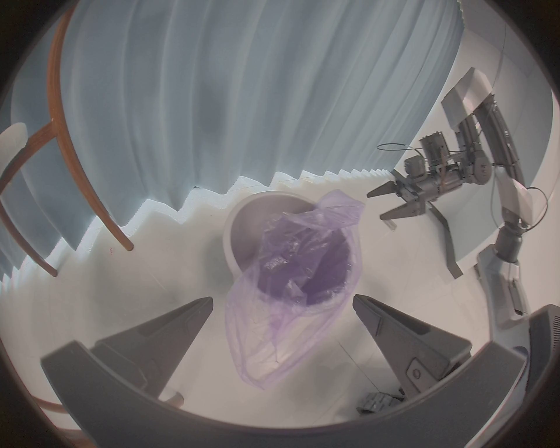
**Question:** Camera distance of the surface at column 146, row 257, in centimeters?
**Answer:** 34.9 cm

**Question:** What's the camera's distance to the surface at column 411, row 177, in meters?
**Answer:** 0.245 m

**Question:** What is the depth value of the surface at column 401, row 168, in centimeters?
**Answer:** 167.2 cm

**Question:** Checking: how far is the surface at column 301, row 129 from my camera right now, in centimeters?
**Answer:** 60.5 cm

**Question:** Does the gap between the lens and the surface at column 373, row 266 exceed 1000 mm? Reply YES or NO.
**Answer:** NO

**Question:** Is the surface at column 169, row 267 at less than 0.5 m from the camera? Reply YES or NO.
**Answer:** YES

